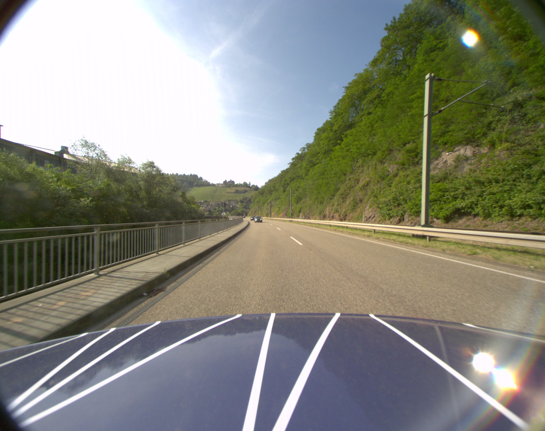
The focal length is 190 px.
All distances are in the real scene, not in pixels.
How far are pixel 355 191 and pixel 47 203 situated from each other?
38.9 meters

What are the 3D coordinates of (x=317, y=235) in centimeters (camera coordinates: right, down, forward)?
(352, 146, 1539)

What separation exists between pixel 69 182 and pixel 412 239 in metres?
37.4

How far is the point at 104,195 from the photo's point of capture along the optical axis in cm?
2646

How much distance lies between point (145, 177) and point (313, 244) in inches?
1346

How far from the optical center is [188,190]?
48922 mm

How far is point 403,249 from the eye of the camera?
8.37 metres

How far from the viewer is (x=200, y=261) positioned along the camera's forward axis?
7.36 metres

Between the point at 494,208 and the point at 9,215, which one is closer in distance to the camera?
the point at 494,208

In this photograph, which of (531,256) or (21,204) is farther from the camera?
(21,204)

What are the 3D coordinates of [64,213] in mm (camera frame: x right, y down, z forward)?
(-23842, -530, 21807)

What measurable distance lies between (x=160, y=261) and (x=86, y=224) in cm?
2486

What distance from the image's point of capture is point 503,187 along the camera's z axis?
38.9 ft

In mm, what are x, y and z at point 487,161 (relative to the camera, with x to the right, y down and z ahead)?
(15538, -4080, 13889)

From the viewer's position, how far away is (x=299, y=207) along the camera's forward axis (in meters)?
64.0

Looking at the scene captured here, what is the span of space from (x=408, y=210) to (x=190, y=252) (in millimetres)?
19483

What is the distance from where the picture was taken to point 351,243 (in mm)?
10882

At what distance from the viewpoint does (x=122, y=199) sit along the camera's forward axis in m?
29.0

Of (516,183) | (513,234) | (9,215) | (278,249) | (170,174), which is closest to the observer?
(278,249)

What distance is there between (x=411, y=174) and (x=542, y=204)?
11.0m

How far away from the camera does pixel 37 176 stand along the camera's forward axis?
19.6 m

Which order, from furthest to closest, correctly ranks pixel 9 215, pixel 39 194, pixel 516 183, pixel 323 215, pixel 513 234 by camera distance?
pixel 323 215, pixel 39 194, pixel 9 215, pixel 516 183, pixel 513 234

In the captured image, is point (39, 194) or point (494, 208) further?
point (39, 194)
